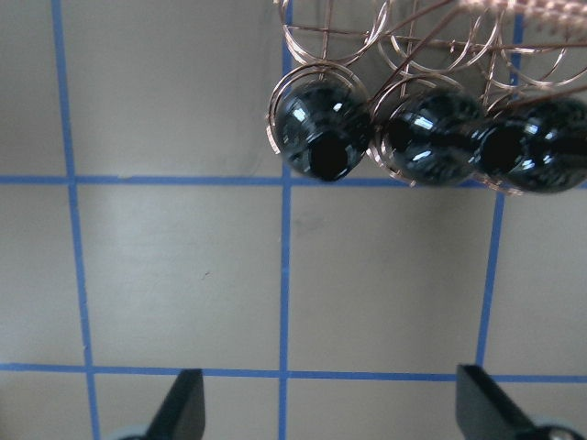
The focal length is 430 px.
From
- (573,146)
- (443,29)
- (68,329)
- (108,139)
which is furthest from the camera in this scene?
(68,329)

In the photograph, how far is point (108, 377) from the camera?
0.538 meters

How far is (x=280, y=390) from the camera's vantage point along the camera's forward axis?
53.4 centimetres

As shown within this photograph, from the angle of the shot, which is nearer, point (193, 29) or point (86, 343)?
point (193, 29)

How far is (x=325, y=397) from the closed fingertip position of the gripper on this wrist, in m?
0.410

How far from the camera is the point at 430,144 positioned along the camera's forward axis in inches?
11.51

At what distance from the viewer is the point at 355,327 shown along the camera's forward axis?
0.513 metres

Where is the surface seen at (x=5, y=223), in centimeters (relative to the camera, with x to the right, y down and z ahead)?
(-34.0, 0.4, 49.7)

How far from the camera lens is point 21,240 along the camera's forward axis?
0.501 meters

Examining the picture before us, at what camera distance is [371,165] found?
1.540ft

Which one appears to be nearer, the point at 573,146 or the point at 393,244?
the point at 573,146

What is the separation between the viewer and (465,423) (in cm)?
13.7

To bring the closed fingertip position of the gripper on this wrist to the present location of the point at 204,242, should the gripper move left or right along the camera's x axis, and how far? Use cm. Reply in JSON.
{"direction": "left", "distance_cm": 11.8}

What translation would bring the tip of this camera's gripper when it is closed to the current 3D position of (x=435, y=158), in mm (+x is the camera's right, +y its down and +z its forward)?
(84, -100, 133)

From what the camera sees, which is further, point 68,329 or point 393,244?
point 68,329

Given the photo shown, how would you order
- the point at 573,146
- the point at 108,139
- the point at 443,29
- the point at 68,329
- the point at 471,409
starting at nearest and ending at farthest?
the point at 471,409 < the point at 573,146 < the point at 443,29 < the point at 108,139 < the point at 68,329

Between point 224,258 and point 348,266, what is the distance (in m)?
0.146

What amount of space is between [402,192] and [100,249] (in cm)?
35.5

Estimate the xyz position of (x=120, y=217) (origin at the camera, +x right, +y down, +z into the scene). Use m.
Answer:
(-0.201, -0.003, 0.491)

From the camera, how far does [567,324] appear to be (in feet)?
1.652

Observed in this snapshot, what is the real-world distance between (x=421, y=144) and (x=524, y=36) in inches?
9.60

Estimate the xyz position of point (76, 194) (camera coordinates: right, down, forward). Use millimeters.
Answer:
(-250, -29, 487)

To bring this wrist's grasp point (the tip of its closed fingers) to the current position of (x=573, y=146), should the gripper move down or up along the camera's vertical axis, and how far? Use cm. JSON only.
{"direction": "up", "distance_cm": 10.7}

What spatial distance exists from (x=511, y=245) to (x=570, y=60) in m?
0.203

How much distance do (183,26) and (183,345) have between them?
366mm

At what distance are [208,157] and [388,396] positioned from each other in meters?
0.364

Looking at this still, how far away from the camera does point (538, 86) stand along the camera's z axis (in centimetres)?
44.6
